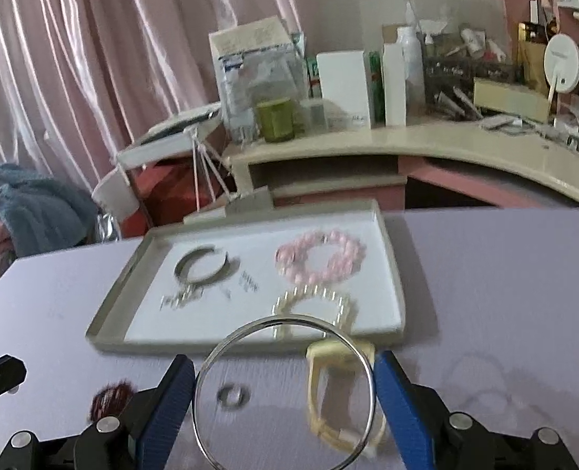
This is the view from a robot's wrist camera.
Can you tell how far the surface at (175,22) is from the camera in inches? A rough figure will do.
approximately 31 in
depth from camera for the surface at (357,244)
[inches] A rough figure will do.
approximately 13 in
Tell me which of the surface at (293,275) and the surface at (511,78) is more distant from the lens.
the surface at (511,78)
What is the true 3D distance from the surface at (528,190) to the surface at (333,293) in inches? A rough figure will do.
approximately 20 in
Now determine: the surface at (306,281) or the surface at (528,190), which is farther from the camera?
the surface at (528,190)
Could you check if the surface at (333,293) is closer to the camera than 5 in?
no
